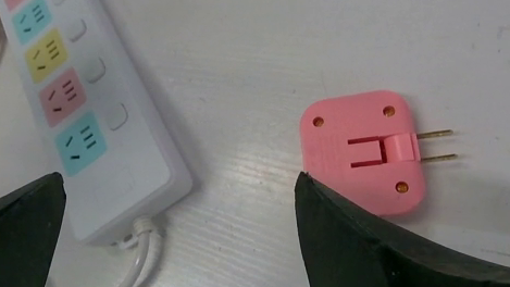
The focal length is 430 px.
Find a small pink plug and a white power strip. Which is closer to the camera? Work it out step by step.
Small pink plug: at (359, 138), depth ~ 22.0 cm
White power strip: at (104, 135), depth ~ 27.5 cm
Depths: 22.0 < 27.5
Closer to the camera: small pink plug
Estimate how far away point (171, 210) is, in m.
0.272
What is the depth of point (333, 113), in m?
0.230
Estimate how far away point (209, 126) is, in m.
0.277
